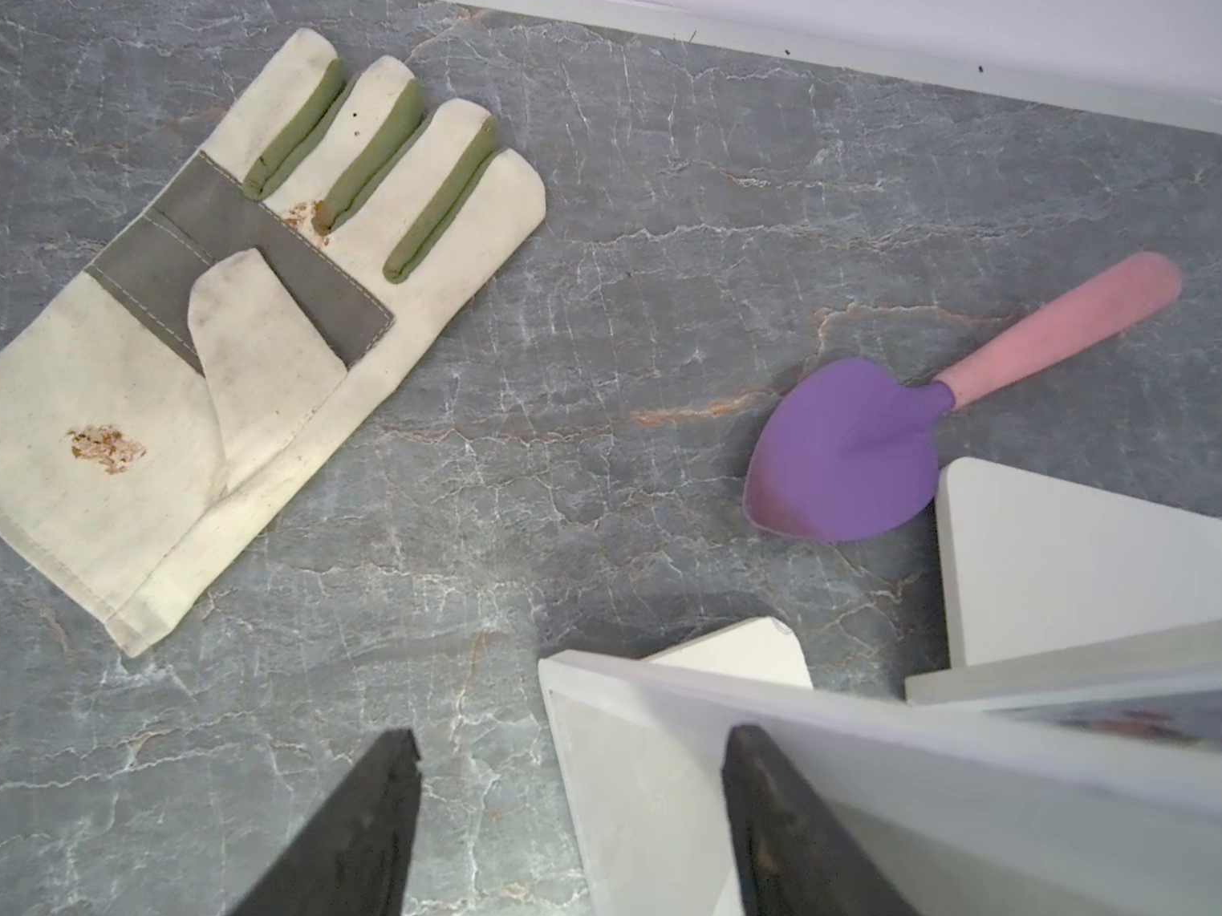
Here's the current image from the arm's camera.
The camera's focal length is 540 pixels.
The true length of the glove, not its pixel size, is 24.0 cm.
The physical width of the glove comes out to 13.5 cm.
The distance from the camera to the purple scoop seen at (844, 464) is 23.6 cm.
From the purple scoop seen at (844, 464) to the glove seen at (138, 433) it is 30.0 cm.
